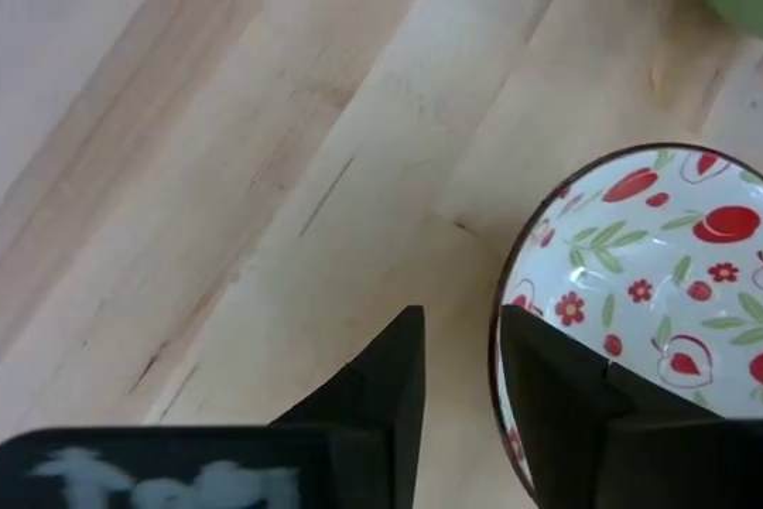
| forward gripper travel left to the patterned mini bowl at (x=673, y=306) | 6 centimeters |
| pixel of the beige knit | Not found |
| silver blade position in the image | Not in view |
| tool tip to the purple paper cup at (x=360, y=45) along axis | Not in frame |
